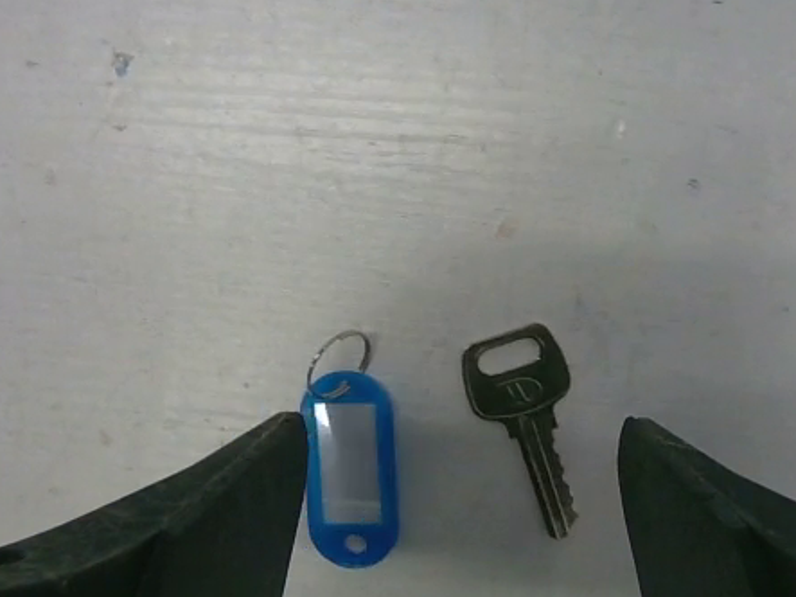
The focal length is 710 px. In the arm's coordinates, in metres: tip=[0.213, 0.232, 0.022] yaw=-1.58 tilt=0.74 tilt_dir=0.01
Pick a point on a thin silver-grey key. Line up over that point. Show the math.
Thin silver-grey key: pixel (518, 398)
Going straight down, the gripper lands at: (464, 409)
Offset right in the picture ≈ 0.012 m
Offset up in the picture ≈ 0.003 m
Picture right, in the arm's axes = (cos(yaw), sin(yaw)) = (cos(-1.58), sin(-1.58)) = (-0.009, -1.000)
Picture up, in the arm's axes = (-sin(yaw), cos(yaw)) = (1.000, -0.009)
Move = offset right × picture right + offset up × picture up = 0.012 × (-0.009, -1.000) + 0.003 × (1.000, -0.009) = (0.003, -0.012) m
Goal = tip + move = (0.213, 0.232) + (0.003, -0.012) = (0.216, 0.220) m
Length of the move = √(0.003² + (-0.012)²) = 0.012 m
Lined up before moving (within 0.02 m)? 0.012 < 0.02, so yes
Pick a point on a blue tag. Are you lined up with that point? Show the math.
Blue tag: pixel (354, 506)
Going straight down, the gripper lands at: (464, 409)
Offset right in the picture ≈ -0.027 m
Offset up in the picture ≈ -0.024 m
Picture right, in the arm's axes = (cos(yaw), sin(yaw)) = (cos(-1.58), sin(-1.58)) = (-0.009, -1.000)
Picture up, in the arm's axes = (-sin(yaw), cos(yaw)) = (1.000, -0.009)
Move = offset right × picture right + offset up × picture up = -0.027 × (-0.009, -1.000) + (-0.024) × (1.000, -0.009) = (-0.024, 0.027) m
Goal = tip + move = (0.213, 0.232) + (-0.024, 0.027) = (0.189, 0.259) m
Length of the move = √((-0.024)² + 0.027²) = 0.036 m
Lined up (within 0.02 m)? 0.036 ≥ 0.02, so no
